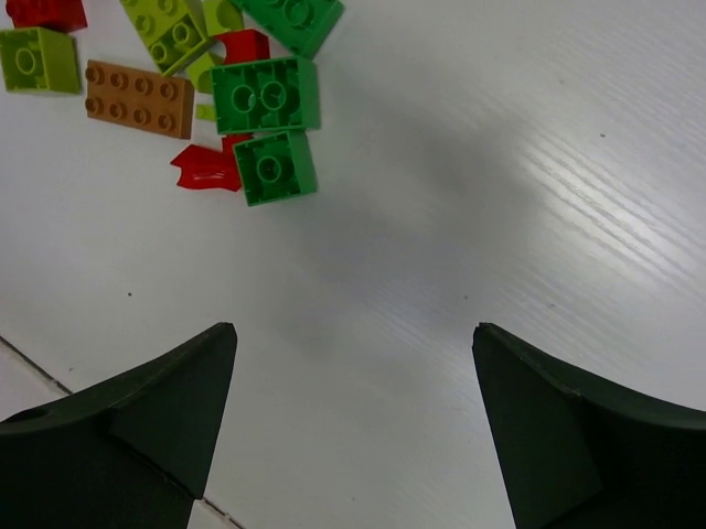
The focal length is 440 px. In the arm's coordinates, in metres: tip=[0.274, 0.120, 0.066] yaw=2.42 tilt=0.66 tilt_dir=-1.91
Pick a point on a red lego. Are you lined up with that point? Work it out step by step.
Red lego: pixel (246, 44)
Going straight down, the gripper lands at: (400, 272)
Offset right in the picture ≈ -0.074 m
Offset up in the picture ≈ 0.112 m
Picture right, in the arm's axes = (cos(yaw), sin(yaw)) = (cos(2.42), sin(2.42)) = (-0.751, 0.661)
Picture up, in the arm's axes = (-sin(yaw), cos(yaw)) = (-0.661, -0.751)
Move = offset right × picture right + offset up × picture up = -0.074 × (-0.751, 0.661) + 0.112 × (-0.661, -0.751) = (-0.018, -0.133) m
Goal = tip + move = (0.274, 0.120) + (-0.018, -0.133) = (0.256, -0.013) m
Length of the move = √((-0.018)² + (-0.133)²) = 0.134 m
Lined up (within 0.02 m)? 0.134 ≥ 0.02, so no
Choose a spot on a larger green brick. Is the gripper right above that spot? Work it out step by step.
Larger green brick: pixel (270, 94)
Going straight down, the gripper lands at: (400, 272)
Offset right in the picture ≈ -0.062 m
Offset up in the picture ≈ 0.088 m
Picture right, in the arm's axes = (cos(yaw), sin(yaw)) = (cos(2.42), sin(2.42)) = (-0.751, 0.661)
Picture up, in the arm's axes = (-sin(yaw), cos(yaw)) = (-0.661, -0.751)
Move = offset right × picture right + offset up × picture up = -0.062 × (-0.751, 0.661) + 0.088 × (-0.661, -0.751) = (-0.012, -0.107) m
Goal = tip + move = (0.274, 0.120) + (-0.012, -0.107) = (0.262, 0.013) m
Length of the move = √((-0.012)² + (-0.107)²) = 0.108 m
Lined up (within 0.02 m)? 0.108 ≥ 0.02, so no
